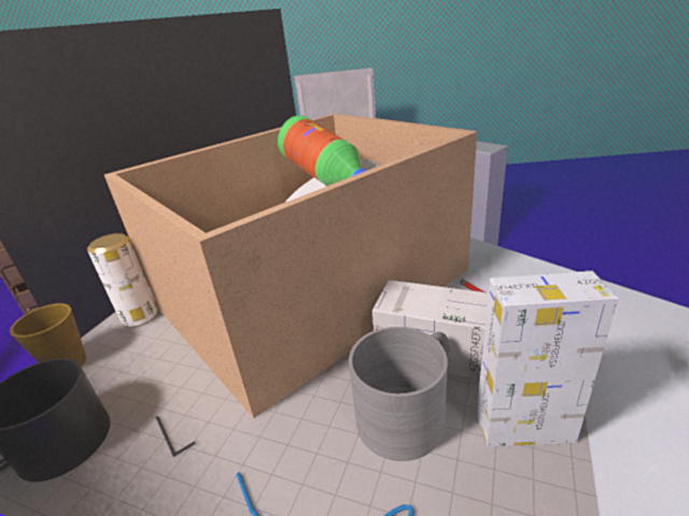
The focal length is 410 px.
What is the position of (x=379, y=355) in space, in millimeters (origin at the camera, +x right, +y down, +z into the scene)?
(37, 103, 437)

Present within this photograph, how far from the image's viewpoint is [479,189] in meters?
1.892

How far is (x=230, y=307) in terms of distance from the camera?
1.254 feet

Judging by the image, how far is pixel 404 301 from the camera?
1.577 feet

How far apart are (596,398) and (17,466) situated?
582 millimetres

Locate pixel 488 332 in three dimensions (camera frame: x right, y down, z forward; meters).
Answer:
(0.126, 0.066, 0.361)

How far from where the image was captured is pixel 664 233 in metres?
2.078

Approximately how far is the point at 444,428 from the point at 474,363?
0.083 meters

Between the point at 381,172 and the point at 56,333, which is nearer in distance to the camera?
the point at 381,172

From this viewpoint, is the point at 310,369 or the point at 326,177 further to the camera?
the point at 326,177

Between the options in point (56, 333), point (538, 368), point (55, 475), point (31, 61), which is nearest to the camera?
point (538, 368)

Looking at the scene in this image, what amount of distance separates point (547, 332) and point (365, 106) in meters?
2.151

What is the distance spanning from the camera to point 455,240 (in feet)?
1.999

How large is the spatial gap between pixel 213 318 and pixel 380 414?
184mm

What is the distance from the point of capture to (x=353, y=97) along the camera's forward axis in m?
2.254

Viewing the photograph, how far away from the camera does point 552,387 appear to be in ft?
1.159

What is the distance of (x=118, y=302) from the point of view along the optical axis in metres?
0.589

